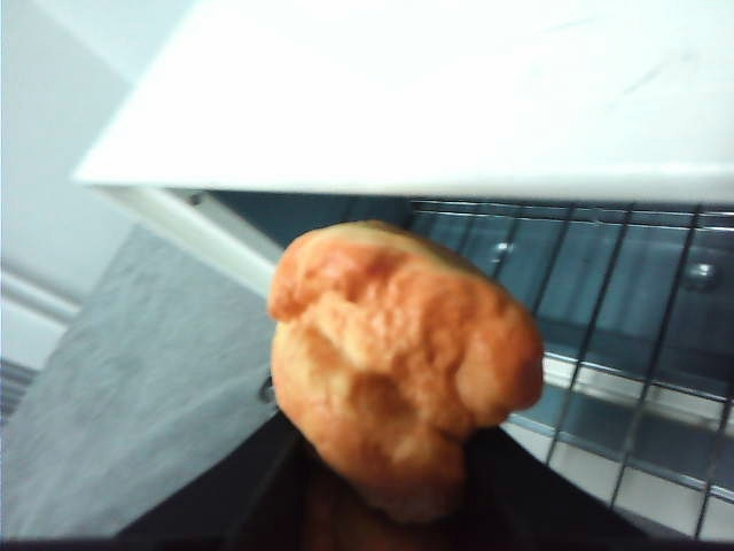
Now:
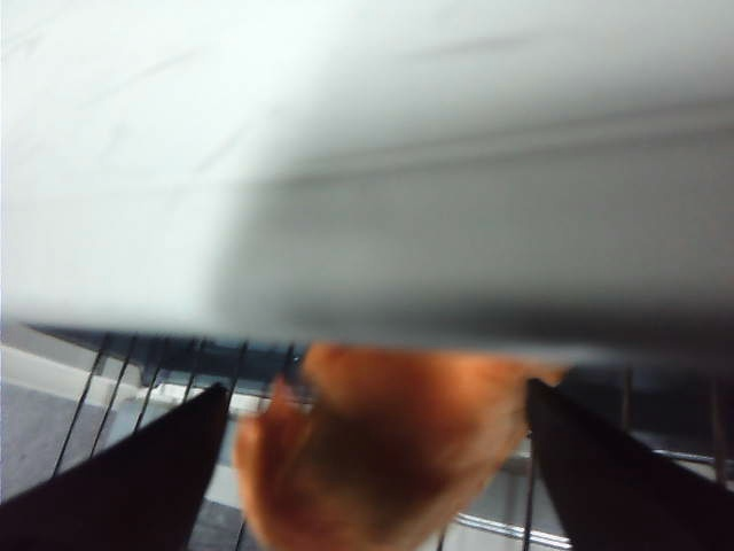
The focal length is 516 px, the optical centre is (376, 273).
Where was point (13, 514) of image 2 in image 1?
on the gripper
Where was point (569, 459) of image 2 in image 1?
on the gripper
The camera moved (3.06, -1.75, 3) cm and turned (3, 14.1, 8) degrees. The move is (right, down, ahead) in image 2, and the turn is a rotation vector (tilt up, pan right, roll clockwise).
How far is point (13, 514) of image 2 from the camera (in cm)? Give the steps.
Same point in image 1: it moves with the camera, so can't triangulate
Depth by eye ≈ 7.1 cm
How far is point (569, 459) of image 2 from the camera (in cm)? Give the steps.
Same point in image 1: it moves with the camera, so can't triangulate
Depth by eye ≈ 9.9 cm
